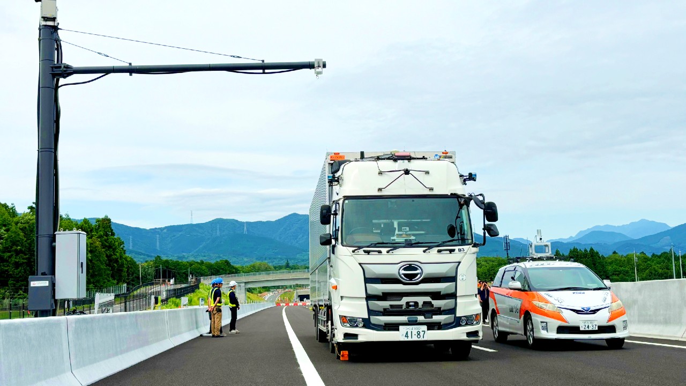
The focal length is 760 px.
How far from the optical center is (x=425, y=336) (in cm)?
1189

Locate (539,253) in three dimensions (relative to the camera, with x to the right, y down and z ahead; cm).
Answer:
(917, 284, 3544)

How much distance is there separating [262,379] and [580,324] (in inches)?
267

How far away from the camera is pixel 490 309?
18.4 metres

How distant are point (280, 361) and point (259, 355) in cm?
167

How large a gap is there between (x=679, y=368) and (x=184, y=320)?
48.8 ft

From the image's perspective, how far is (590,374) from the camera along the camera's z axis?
9.92 meters

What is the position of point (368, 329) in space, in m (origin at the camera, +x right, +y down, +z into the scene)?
(0.41, 2.14, 11.88)

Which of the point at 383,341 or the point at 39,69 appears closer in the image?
the point at 383,341

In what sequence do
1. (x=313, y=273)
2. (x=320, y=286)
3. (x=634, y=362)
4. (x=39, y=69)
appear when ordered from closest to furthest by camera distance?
1. (x=634, y=362)
2. (x=39, y=69)
3. (x=320, y=286)
4. (x=313, y=273)

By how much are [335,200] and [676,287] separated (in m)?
8.34

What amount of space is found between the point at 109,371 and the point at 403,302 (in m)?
4.53

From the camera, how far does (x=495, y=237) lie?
12.8 metres

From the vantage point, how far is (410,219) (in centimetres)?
1236

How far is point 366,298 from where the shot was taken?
11953 millimetres

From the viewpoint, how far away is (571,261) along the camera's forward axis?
1712cm

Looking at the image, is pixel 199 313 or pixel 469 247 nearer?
pixel 469 247

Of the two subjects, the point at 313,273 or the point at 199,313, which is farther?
the point at 199,313

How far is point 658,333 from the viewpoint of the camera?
17.1 m

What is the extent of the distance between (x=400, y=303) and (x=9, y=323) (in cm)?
618

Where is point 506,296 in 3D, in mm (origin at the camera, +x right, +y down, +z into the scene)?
(3643, 2303, 16953)

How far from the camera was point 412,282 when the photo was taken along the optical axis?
11867mm

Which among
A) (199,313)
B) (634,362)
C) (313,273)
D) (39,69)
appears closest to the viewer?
(634,362)
